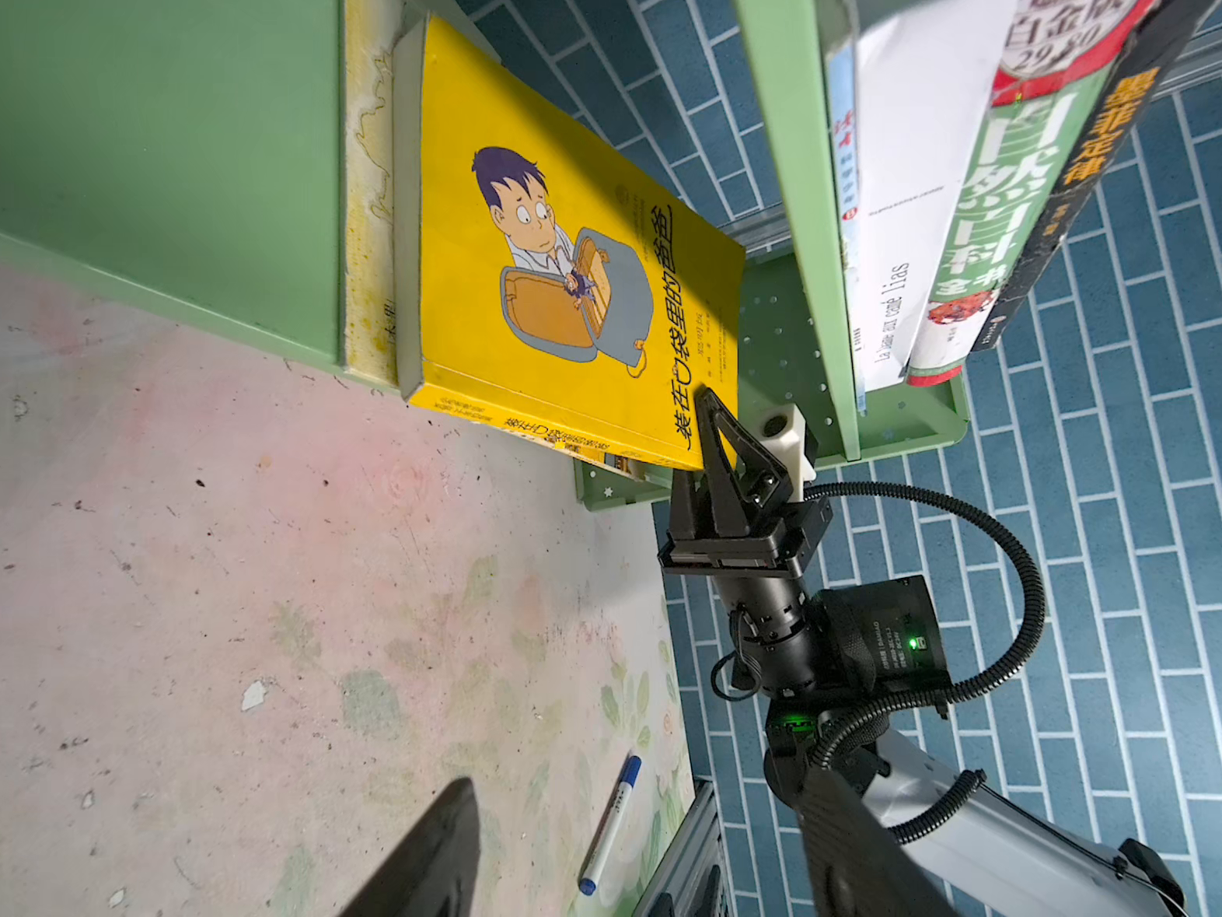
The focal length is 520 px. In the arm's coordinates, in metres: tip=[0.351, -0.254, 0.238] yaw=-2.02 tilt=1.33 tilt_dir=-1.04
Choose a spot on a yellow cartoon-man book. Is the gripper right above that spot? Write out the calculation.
Yellow cartoon-man book: at (560, 266)
Where the gripper would land: (14, 795)
Error right in the picture ~ 0.039 m
Error up in the picture ~ 0.191 m
Picture right, in the arm's axes = (cos(yaw), sin(yaw)) = (cos(-2.02), sin(-2.02)) = (-0.434, -0.901)
Picture up, in the arm's axes = (-sin(yaw), cos(yaw)) = (0.901, -0.434)
Move = error right * picture right + error up * picture up = 0.039 * (-0.434, -0.901) + 0.191 * (0.901, -0.434) = (0.155, -0.118) m
Target = tip + move = (0.351, -0.254) + (0.155, -0.118) = (0.506, -0.372) m
Length of the move = sqrt(0.155**2 + (-0.118)**2) = 0.195 m
Lined up (within 0.02 m)? 0.195 >= 0.02, so no
